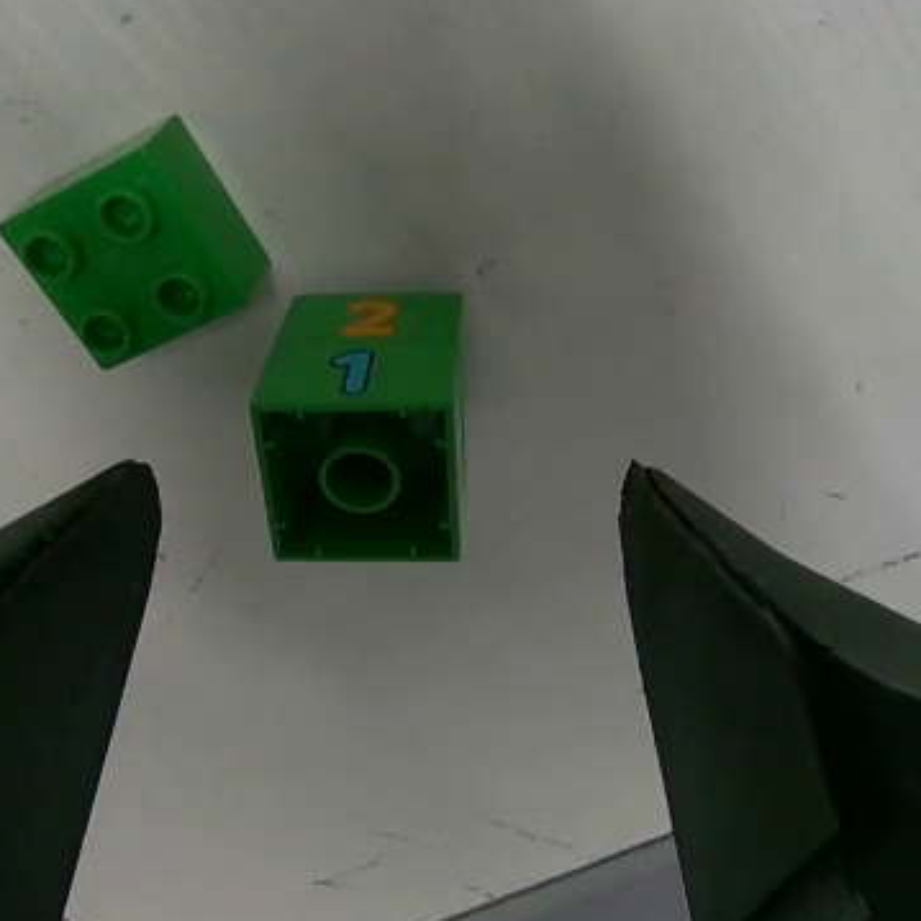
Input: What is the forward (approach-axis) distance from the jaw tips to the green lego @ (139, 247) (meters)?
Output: Something like 0.040 meters.
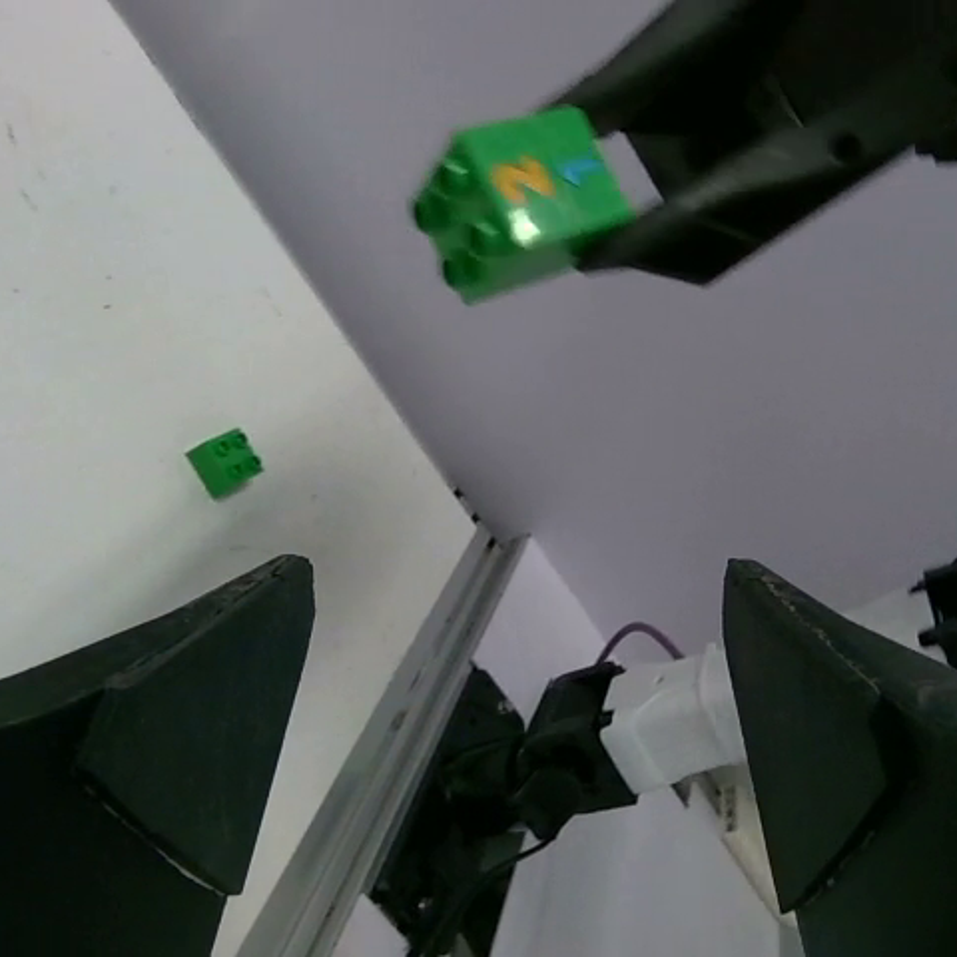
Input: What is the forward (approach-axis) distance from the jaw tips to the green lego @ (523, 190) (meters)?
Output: Something like 0.081 meters.
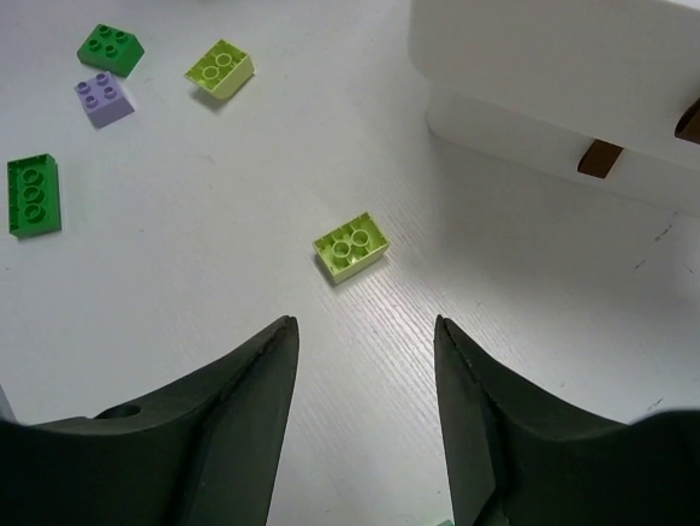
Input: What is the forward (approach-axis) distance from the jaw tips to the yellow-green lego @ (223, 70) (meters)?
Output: Something like 0.300 meters.
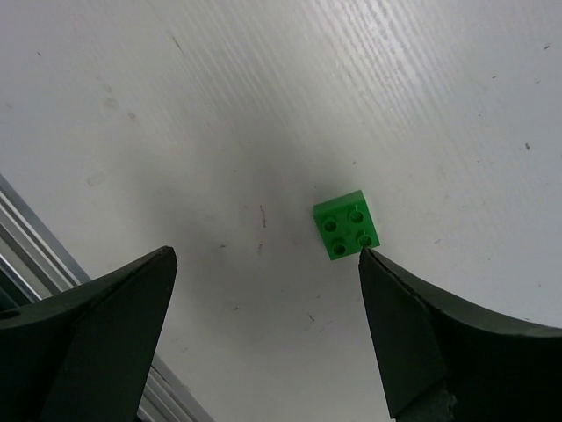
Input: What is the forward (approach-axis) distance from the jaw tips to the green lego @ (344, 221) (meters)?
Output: Something like 0.043 meters.
